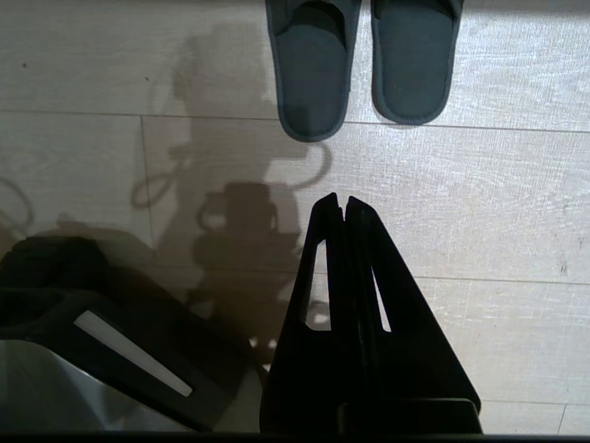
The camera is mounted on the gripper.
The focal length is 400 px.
(1) Need depth of the slippers seen at (318, 74) from the camera.
Solution: 43.7 cm.
(2) Please tell me the depth of pixel (333, 55) as seen from the camera.
Solution: 42.8 cm.
(3) depth of pixel (128, 29)
Solution: 44.9 cm.
(4) What's the camera depth reading for pixel (445, 300)?
Solution: 52.4 cm.
